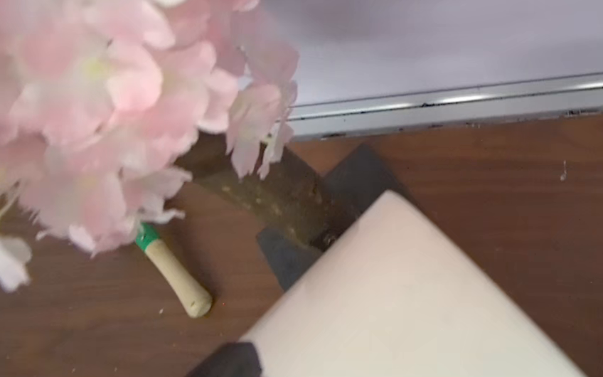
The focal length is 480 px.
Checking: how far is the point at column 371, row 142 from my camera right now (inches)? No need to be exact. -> 21 inches
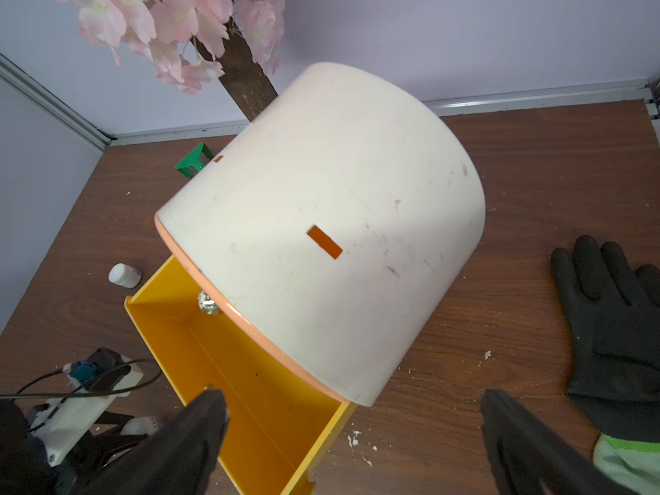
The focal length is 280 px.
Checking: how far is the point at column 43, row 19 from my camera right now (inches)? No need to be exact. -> 20 inches
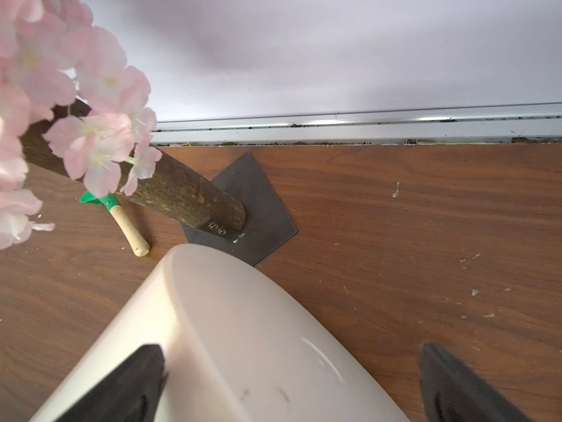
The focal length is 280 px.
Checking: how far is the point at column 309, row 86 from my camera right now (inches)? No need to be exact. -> 13 inches
